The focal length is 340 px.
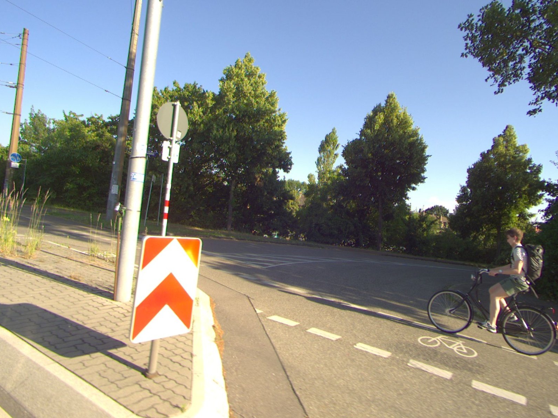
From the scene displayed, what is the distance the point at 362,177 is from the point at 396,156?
2.82 meters

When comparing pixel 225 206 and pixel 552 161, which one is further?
pixel 225 206

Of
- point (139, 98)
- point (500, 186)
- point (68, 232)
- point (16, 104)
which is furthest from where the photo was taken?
point (500, 186)

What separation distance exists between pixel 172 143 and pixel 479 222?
3134 centimetres

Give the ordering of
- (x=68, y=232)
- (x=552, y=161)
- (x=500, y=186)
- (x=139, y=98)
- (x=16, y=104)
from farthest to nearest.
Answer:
1. (x=500, y=186)
2. (x=16, y=104)
3. (x=68, y=232)
4. (x=552, y=161)
5. (x=139, y=98)

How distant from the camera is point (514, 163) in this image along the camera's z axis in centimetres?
2847

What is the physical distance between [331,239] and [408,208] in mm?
10289

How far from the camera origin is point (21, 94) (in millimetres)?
25503

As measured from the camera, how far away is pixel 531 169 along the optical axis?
92.5ft

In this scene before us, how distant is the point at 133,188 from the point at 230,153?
18.0m

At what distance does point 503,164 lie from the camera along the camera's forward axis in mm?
29064

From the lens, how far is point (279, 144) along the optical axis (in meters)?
22.4

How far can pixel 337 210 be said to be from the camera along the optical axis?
91.7 ft

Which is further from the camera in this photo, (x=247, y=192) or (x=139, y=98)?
(x=247, y=192)

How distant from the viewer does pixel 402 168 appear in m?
25.0

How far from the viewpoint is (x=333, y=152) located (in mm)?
40903

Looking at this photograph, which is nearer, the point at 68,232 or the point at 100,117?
the point at 68,232

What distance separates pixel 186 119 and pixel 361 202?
22992 millimetres

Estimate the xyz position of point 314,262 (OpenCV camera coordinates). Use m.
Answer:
(1.45, 2.10, 13.86)

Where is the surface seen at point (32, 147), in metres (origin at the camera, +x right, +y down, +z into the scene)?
(-19.41, -4.63, 28.57)

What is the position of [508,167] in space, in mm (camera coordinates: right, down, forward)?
(20642, -3600, 29841)

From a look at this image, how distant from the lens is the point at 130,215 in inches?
176

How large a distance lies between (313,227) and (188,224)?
29.9 feet
